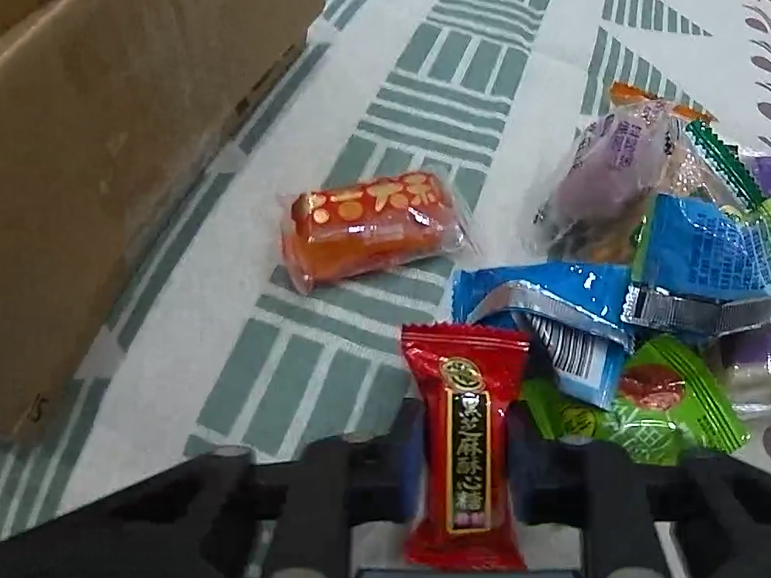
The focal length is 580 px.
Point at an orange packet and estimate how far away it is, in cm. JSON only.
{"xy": [368, 229], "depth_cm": 17.3}
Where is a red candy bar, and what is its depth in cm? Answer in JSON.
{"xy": [465, 442], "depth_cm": 12.9}
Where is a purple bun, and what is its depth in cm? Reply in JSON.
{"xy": [620, 163], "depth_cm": 17.8}
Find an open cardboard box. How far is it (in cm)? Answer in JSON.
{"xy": [85, 70], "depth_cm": 10.3}
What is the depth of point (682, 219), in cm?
14.9
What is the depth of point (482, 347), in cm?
14.1
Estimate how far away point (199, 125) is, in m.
0.166
